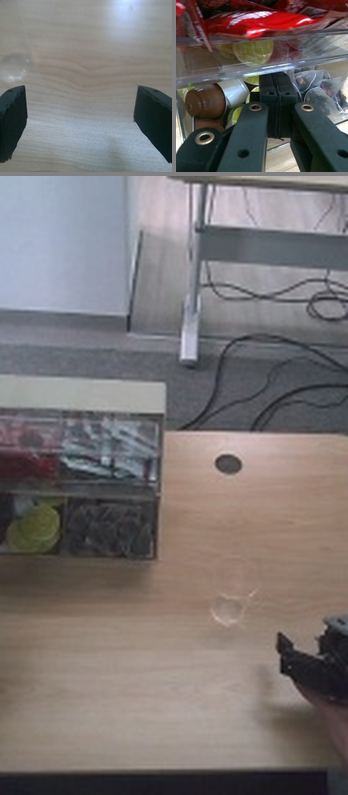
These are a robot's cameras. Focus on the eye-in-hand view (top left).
Operator: Less than 2.1 in from the camera: is that where pixel (98, 147) is? (Y/N)
Robot: N
Operator: i need the depth for pixel (164, 152)
(Unit: inches) Just the number.
Robot: 3
Operator: what depth is pixel (33, 86) at
(Unit: inches) Just the number.
Robot: 7
Operator: depth from camera for pixel (155, 140)
(Unit: inches) Just the number.
Robot: 3
Operator: Nearer to camera: pixel (132, 118), or pixel (78, 30)?
Robot: pixel (132, 118)
Operator: Find the depth of pixel (150, 66). (Unit: inches) Just the number.
Robot: 7
Operator: How distant is pixel (132, 118) from pixel (155, 140)? (Unit: inches) Just the number.
Robot: 3
